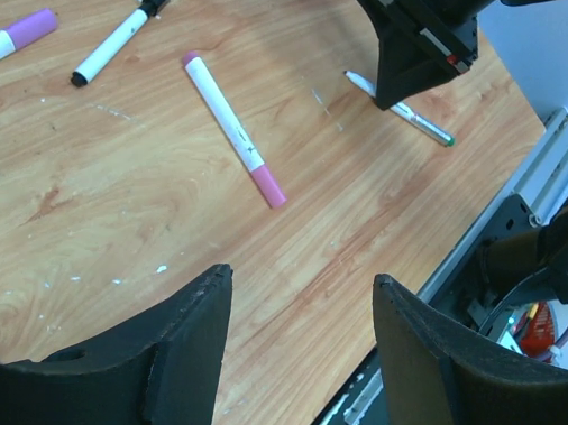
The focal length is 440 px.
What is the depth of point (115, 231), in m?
0.25
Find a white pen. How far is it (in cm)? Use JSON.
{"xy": [402, 110], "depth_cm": 40.0}
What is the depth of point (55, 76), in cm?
26.0
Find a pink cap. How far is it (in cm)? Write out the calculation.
Pixel: (38, 24)
Opposite edges: (11, 39), (54, 15)
Size in pixels = sqrt((54 - 11)^2 + (39 - 15)^2) = 49 px
Physical size ≈ 2.9 cm
Distance = focal length * physical size / size in pixels = 440 * 2.9 / 49 = 26.0 cm
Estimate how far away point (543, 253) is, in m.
0.34
